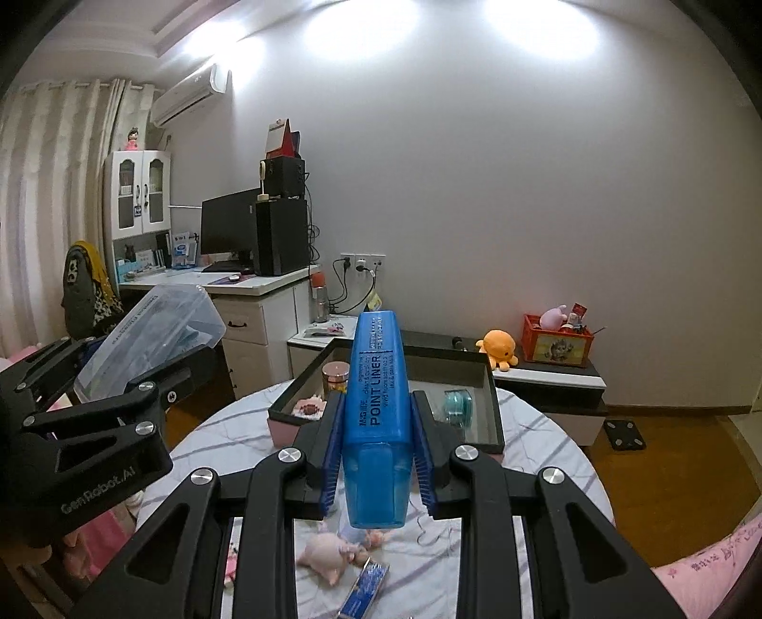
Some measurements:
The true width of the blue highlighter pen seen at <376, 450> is one inch.
